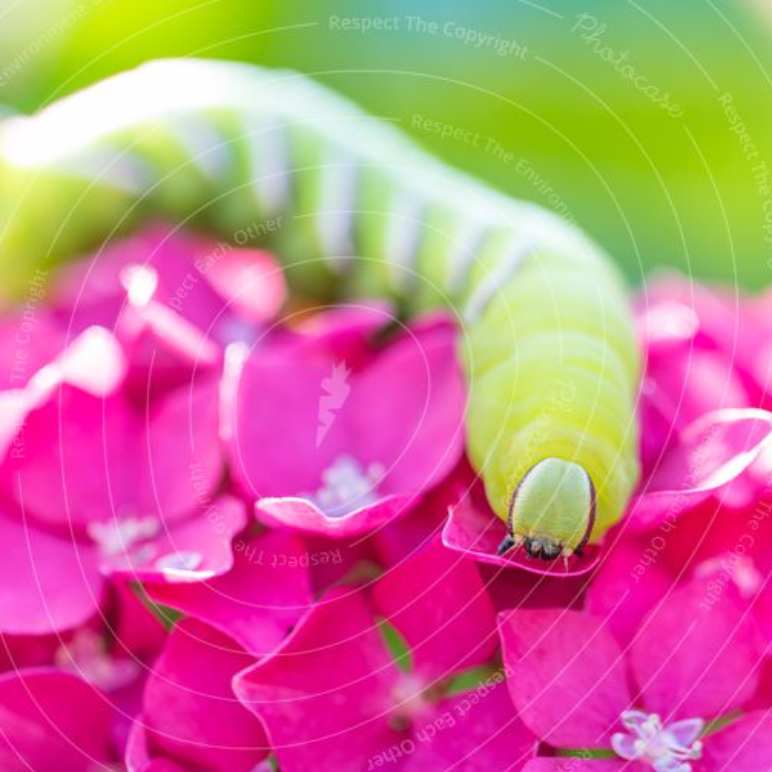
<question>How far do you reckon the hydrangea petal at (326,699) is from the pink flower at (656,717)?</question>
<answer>1.1 in</answer>
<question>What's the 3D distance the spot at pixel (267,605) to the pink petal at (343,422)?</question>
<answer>0.8 in</answer>
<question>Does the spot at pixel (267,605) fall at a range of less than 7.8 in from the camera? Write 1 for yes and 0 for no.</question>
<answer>1</answer>
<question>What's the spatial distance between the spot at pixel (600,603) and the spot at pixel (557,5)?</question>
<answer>2.6 in</answer>
